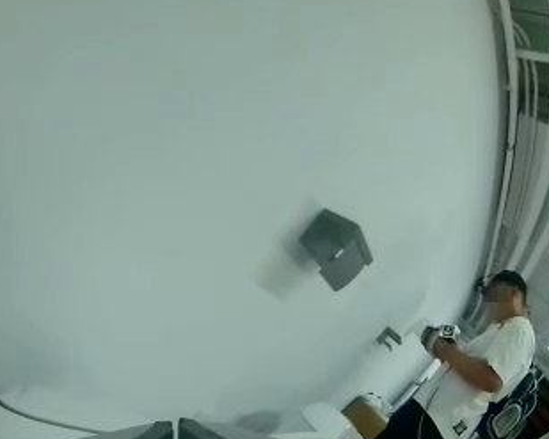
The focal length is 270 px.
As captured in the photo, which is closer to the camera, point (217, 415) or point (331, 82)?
point (331, 82)

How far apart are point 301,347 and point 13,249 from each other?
3.027ft

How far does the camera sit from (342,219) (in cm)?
65.6

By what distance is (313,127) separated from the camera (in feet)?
1.900

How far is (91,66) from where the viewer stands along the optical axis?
11.26 inches

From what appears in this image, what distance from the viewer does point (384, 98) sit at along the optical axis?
0.705 m

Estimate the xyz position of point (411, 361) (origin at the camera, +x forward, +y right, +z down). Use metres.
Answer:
(2.859, 1.644, 1.460)

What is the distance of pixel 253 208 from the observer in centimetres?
54.8

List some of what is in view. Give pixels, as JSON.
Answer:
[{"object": "person", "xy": [478, 367]}]

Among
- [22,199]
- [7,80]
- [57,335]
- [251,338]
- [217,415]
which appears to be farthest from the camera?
[217,415]

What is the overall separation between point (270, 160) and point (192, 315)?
0.357m

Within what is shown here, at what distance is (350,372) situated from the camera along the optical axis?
59.44 inches

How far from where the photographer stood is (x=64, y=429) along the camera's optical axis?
16.8 centimetres

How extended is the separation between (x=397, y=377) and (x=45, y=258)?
349.1cm

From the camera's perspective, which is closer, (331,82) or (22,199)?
(22,199)

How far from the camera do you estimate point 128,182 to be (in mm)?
366

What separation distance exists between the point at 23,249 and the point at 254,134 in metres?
0.425

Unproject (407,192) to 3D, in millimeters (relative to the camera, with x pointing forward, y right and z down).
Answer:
(973, 453, -101)
